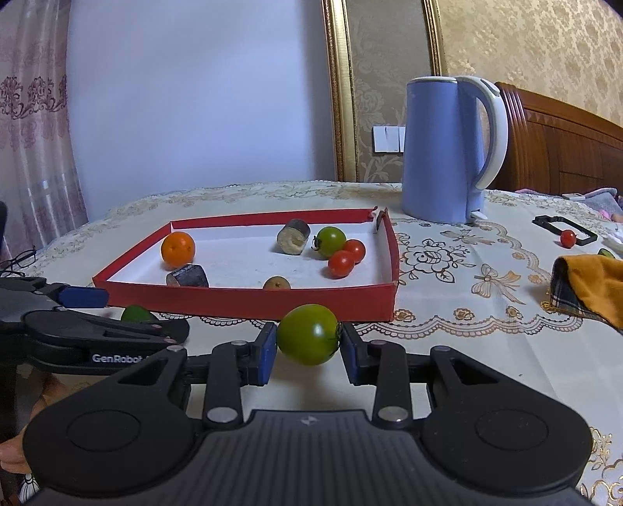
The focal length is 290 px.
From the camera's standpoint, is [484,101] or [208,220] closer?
[484,101]

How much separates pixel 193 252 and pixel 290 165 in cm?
80.0

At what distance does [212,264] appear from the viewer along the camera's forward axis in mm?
350

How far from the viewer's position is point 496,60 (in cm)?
76.6

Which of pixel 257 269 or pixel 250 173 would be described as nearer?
pixel 257 269

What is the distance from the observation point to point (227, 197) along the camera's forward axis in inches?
26.35

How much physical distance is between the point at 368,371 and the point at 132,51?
142.6 cm

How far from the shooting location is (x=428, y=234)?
15.30 inches

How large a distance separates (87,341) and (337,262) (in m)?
0.23

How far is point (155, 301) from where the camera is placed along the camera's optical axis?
0.25m

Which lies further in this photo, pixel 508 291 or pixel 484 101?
pixel 484 101

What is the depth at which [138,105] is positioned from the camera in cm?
94.5

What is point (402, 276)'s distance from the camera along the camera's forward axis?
291 mm

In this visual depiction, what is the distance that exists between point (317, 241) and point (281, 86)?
870mm

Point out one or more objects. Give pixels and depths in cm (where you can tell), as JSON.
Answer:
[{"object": "red tray", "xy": [249, 302], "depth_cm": 23.2}, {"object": "orange cloth", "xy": [592, 282]}, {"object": "red tomato", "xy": [567, 238]}, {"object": "blue kettle", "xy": [448, 150], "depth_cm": 37.9}, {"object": "green tomato", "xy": [308, 334], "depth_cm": 13.1}]

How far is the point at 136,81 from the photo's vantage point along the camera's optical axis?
2.941 ft

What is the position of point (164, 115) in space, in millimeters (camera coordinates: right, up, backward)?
(-584, 589, -968)

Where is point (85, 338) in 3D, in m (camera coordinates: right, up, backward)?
(-0.107, -0.037, -0.106)
